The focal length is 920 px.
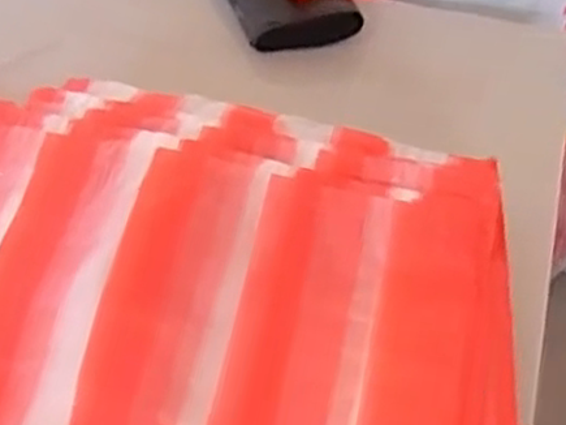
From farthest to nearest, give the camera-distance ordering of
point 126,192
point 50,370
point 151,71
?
point 151,71 → point 126,192 → point 50,370

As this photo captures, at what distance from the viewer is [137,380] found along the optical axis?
18.39 inches

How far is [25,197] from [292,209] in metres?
0.156

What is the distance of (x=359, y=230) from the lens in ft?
1.751

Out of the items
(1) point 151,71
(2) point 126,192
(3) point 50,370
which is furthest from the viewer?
(1) point 151,71

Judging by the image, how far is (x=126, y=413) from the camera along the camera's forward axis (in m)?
0.458

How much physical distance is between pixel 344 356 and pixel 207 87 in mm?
390

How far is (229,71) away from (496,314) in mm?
368

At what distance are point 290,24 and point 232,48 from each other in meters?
0.080

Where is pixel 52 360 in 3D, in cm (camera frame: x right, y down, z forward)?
(-11.9, 7.6, 47.4)

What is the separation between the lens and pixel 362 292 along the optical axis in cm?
51.6

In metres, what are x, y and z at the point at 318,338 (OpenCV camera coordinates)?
(0.019, 0.068, 0.507)

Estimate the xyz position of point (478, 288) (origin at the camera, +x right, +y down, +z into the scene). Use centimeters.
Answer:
(10.8, 4.2, 52.9)

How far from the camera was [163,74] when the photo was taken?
0.849 metres

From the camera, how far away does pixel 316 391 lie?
488mm

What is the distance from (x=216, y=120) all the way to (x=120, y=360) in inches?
6.53

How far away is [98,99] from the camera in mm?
574

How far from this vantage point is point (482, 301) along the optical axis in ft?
1.733

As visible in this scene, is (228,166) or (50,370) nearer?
(50,370)

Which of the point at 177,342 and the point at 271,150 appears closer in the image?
the point at 177,342

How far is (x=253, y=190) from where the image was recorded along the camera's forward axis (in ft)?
1.737

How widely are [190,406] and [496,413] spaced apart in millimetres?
164

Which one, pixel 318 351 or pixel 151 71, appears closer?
pixel 318 351
